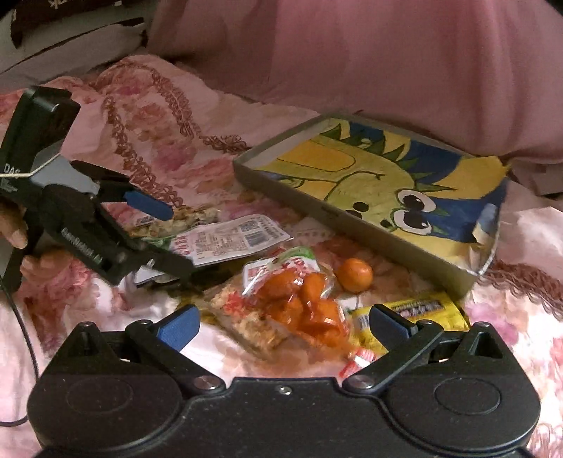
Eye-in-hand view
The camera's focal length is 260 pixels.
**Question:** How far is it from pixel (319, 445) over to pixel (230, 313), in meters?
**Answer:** 0.183 m

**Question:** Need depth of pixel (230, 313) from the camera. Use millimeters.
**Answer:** 212 mm

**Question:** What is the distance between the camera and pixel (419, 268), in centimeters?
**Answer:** 23.0 cm

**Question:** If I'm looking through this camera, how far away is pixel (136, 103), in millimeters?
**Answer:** 478 mm

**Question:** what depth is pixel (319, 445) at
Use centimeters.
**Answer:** 3.8 cm

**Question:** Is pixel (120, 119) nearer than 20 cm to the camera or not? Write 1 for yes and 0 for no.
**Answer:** 0

